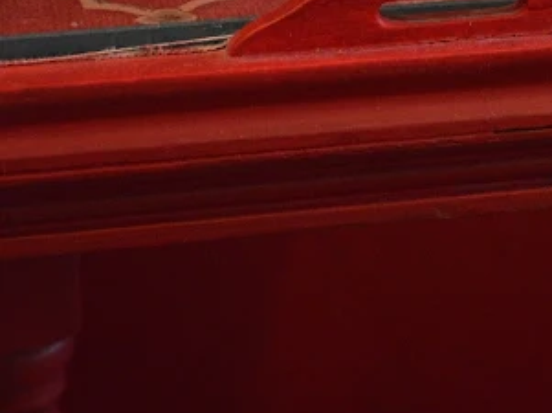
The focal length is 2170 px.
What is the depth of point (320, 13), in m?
1.087
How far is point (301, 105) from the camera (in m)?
1.079
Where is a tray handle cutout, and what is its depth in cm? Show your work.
Location: (452, 8)
Edge pixels: (378, 13), (523, 2)
Size in pixels = sqrt((523 - 378)**2 + (13 - 2)**2) = 145 px
Actual size ~ 7.5 cm
Distance = focal length * actual size / size in pixels = 2170 * 7.5 / 145 = 112.2 cm
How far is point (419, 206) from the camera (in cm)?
111.2
